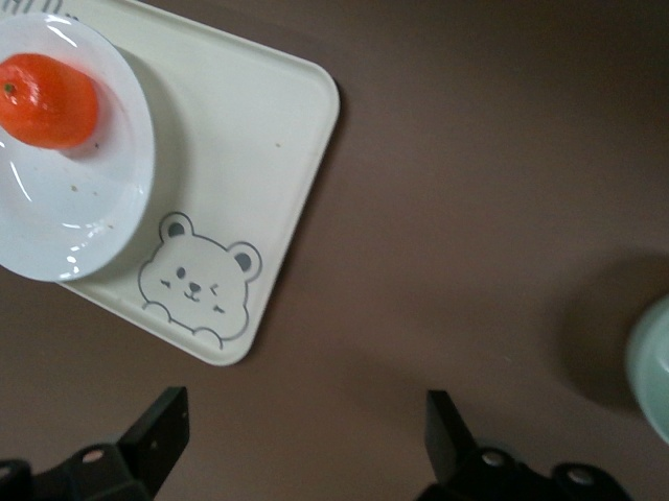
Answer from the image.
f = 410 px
The range from the camera to the spot at column 338, row 162 is 32.5 cm.
Of the spot at column 483, row 349 and the spot at column 84, row 16, nearest the camera position is the spot at column 483, row 349.
The photo places the spot at column 498, row 349 at a depth of 31.1 cm.
The camera sees the spot at column 558, row 265 at a depth of 29.6 cm.
The depth of the spot at column 473, row 221 is 30.7 cm.
